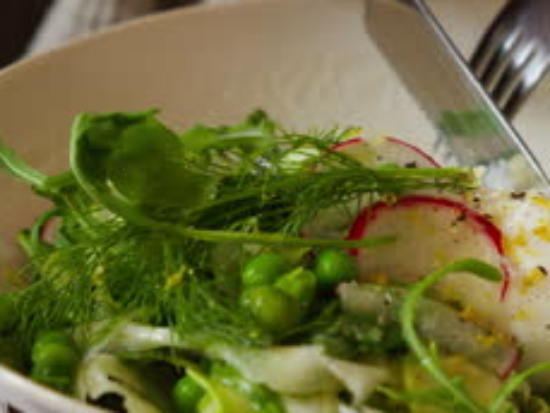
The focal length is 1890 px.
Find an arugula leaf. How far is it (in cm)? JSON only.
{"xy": [138, 166], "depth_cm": 36.9}
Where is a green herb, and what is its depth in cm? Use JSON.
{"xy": [433, 356], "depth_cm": 34.6}
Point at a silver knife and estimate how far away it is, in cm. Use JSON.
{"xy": [433, 68], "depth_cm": 45.7}
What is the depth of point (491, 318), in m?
0.378
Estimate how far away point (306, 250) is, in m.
0.378
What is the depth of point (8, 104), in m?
0.442
